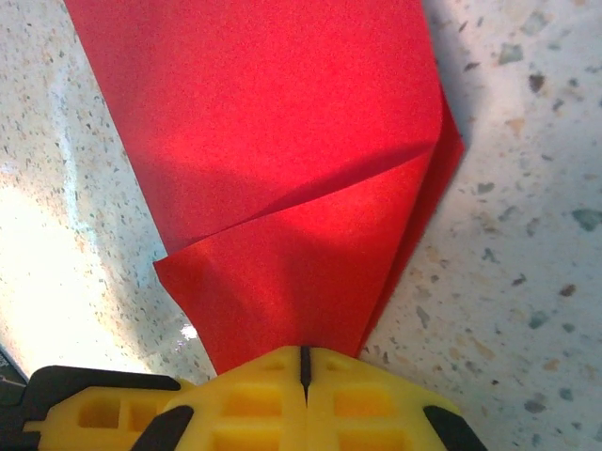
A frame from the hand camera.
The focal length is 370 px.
[INFO] nearest to cam (the sheet @ (283, 141)|point (103, 382)): the sheet @ (283, 141)
[INFO] Euclidean distance point (109, 275) to the sheet @ (283, 141): 11.2 centimetres
[INFO] nearer of point (154, 75) and point (109, 275): point (154, 75)
[INFO] depth reading for point (459, 306): 6.8 centimetres
[INFO] depth to point (331, 58): 6.9 centimetres
[INFO] point (416, 396) distance from viewpoint: 6.5 centimetres
